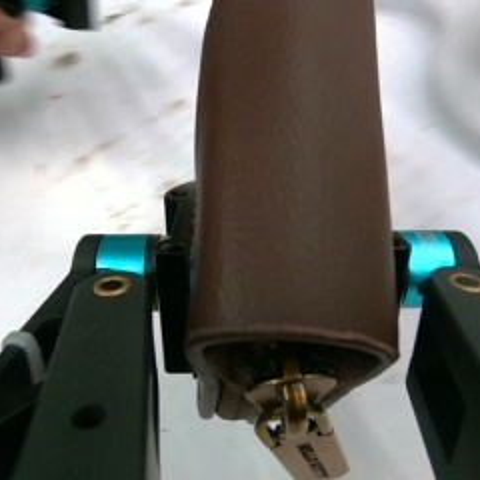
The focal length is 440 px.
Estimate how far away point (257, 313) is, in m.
0.067
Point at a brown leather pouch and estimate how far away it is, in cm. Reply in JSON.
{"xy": [293, 287], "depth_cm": 6.7}
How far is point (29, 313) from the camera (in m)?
0.197
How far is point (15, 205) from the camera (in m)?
0.251
